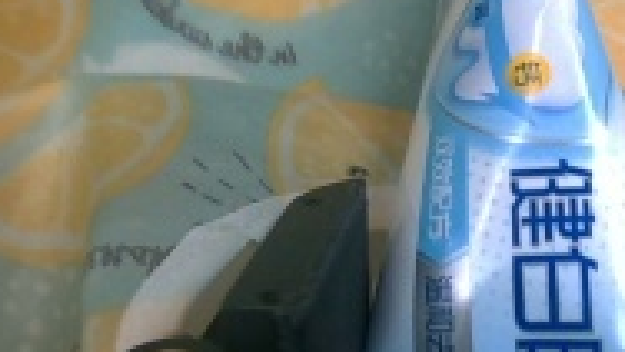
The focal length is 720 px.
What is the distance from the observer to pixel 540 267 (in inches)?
2.85

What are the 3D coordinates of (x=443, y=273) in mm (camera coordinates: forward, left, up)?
(76, -14, -10)

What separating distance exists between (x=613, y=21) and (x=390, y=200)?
2.26 inches

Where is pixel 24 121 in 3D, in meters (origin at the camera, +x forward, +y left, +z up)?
(0.135, 0.047, 0.009)

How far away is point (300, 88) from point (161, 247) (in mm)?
36

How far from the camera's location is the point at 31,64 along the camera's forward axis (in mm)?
140

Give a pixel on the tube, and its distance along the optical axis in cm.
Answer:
(530,340), 7.2 cm

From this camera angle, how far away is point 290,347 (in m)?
0.07

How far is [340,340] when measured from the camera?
79 millimetres

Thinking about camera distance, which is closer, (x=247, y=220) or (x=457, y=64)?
(x=457, y=64)

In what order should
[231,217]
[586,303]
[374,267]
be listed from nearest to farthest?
[586,303], [374,267], [231,217]

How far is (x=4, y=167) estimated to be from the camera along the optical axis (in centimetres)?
13.1

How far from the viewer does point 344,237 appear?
8.4cm

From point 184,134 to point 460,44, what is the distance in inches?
2.46

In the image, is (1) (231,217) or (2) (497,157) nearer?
(2) (497,157)

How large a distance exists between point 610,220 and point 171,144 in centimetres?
7.9

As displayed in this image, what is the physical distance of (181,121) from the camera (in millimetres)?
132

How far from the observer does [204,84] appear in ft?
0.44
